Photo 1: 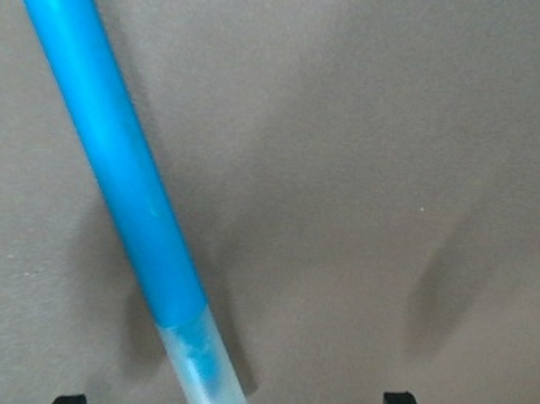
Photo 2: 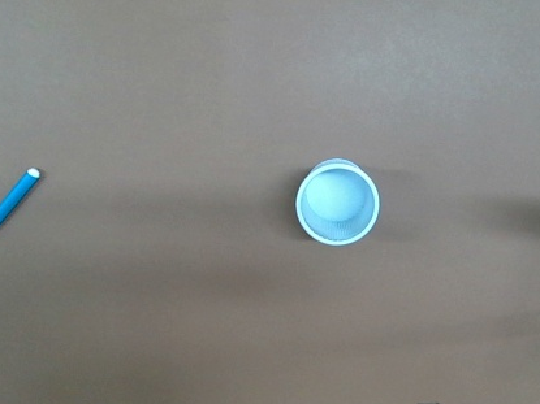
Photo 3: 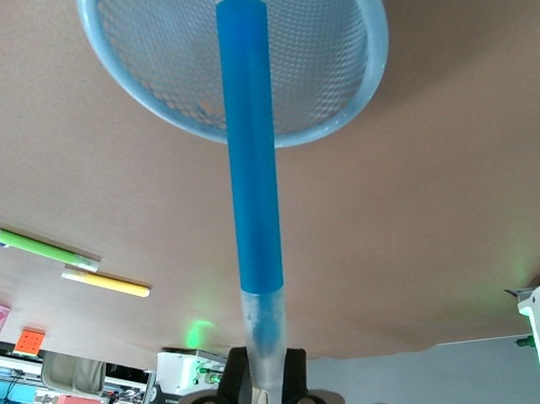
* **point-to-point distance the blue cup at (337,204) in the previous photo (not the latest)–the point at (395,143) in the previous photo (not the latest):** 0.105 meters.
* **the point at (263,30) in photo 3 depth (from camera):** 0.122 meters.
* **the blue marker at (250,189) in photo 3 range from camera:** 0.129 meters.
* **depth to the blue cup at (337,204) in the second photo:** 0.635 meters.
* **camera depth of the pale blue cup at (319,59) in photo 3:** 0.167 meters.
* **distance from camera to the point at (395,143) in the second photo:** 0.623 meters.
